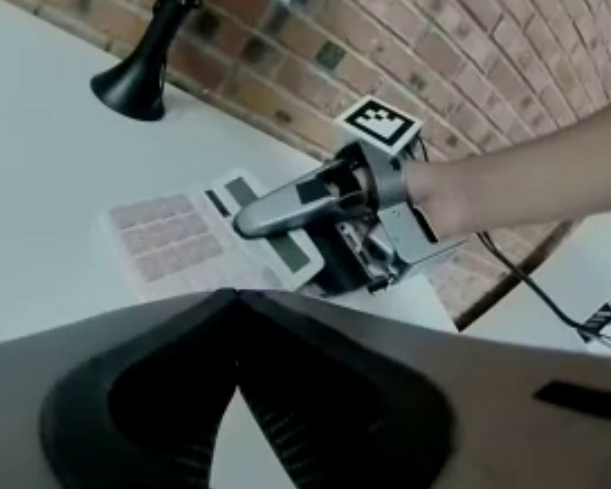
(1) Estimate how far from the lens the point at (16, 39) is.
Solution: 10.0 inches.
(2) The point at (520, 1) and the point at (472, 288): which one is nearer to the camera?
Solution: The point at (520, 1).
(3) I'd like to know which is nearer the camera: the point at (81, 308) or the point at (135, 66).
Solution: The point at (81, 308).
